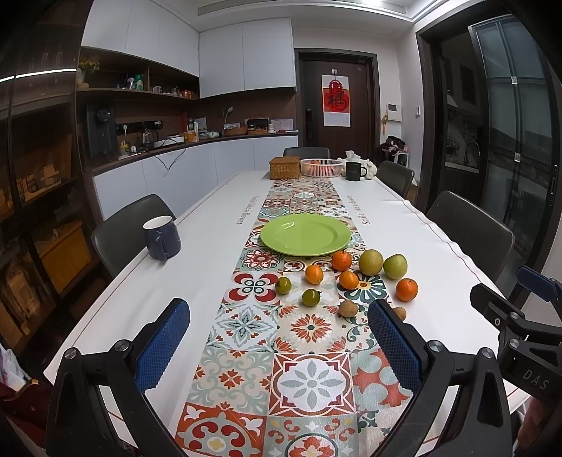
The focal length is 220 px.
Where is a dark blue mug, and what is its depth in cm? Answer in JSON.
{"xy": [162, 237], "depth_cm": 44.9}
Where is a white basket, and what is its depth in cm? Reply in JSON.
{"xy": [321, 167], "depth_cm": 111.3}
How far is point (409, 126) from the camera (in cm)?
182.1
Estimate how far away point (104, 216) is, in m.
0.825
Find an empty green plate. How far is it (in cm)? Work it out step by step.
Location: (305, 235)
Endpoints: (260, 235), (351, 235)
Span in the image = 351 - 260 = 91 px
Real span: about 22.1 cm
Depth = focal length * real span / span in the image = 220 * 22.1 / 91 = 53.4 cm
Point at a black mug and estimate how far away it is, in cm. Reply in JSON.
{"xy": [355, 171], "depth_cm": 105.5}
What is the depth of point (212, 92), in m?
1.813
